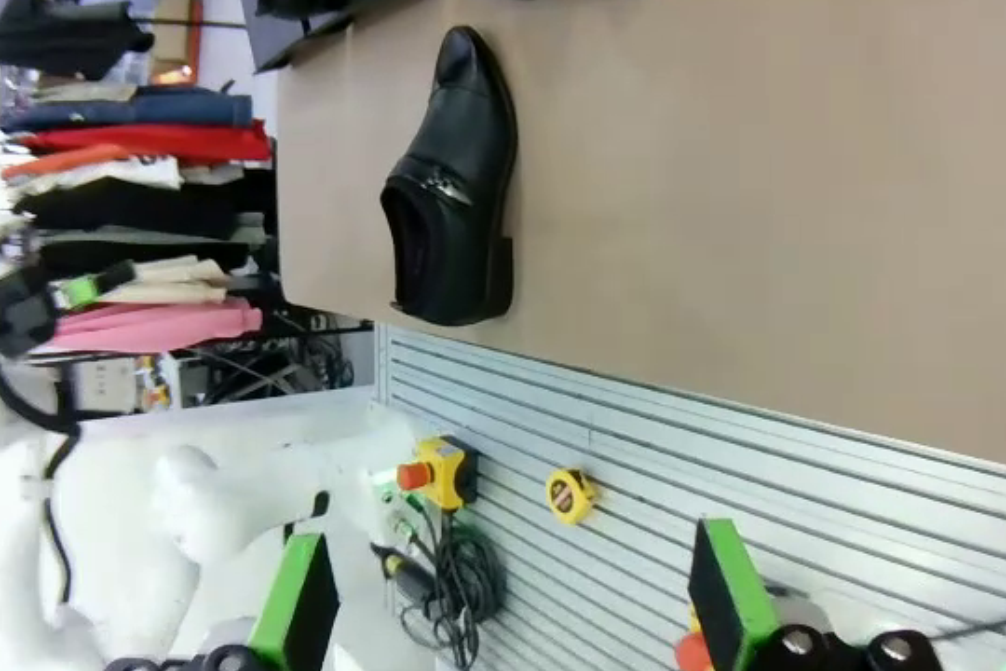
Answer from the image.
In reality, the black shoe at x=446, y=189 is 0.102 metres wide.
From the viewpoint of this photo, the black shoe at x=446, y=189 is 0.549 metres away.
